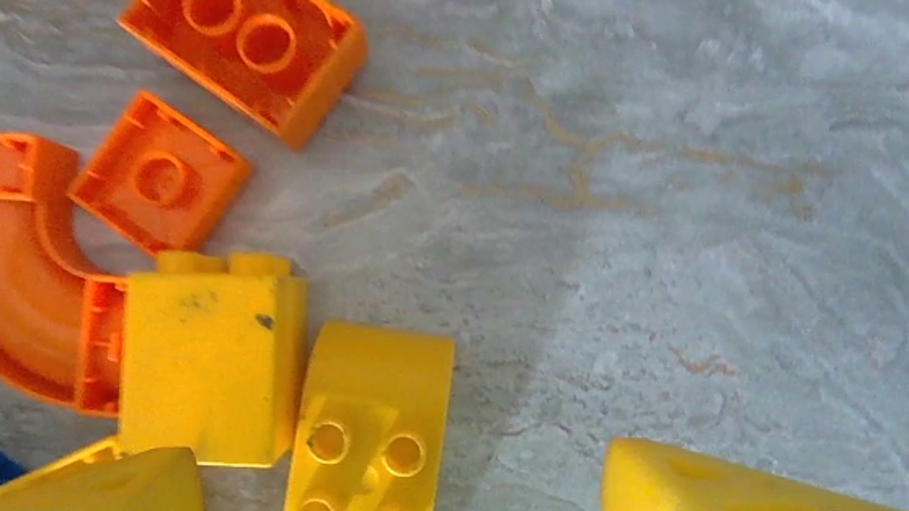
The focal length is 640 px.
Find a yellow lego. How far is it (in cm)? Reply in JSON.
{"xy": [372, 415], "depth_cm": 13.6}
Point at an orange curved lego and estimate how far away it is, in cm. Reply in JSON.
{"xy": [18, 293], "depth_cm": 15.2}
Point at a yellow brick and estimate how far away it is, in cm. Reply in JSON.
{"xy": [214, 361], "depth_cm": 12.8}
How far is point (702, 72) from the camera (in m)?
0.16
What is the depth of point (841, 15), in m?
0.16
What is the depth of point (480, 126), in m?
0.16
